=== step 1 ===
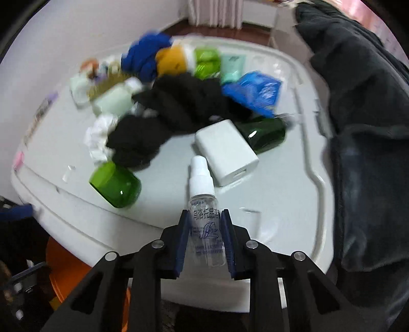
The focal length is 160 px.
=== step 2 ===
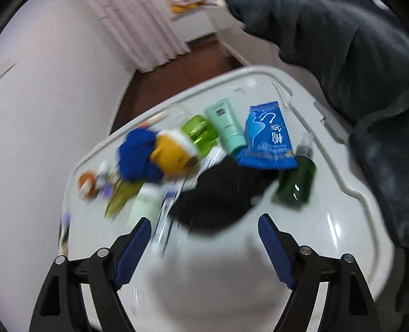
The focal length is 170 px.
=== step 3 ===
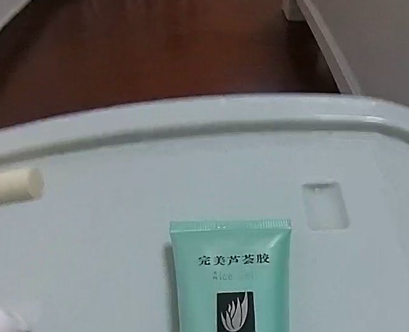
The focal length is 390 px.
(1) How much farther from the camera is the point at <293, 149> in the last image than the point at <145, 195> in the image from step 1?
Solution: 0.068 m.
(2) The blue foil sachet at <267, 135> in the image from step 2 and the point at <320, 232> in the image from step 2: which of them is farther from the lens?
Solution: The blue foil sachet at <267, 135> in the image from step 2.
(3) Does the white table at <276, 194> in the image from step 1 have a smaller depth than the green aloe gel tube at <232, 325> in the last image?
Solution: No.
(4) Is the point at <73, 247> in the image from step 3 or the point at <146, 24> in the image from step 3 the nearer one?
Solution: The point at <73, 247> in the image from step 3.
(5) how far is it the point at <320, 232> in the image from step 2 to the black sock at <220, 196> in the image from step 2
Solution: 0.116 m.
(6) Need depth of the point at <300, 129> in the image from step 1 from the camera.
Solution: 0.162 m.
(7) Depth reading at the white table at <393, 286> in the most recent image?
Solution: 0.152 m.
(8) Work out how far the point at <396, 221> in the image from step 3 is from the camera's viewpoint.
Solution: 0.177 m.
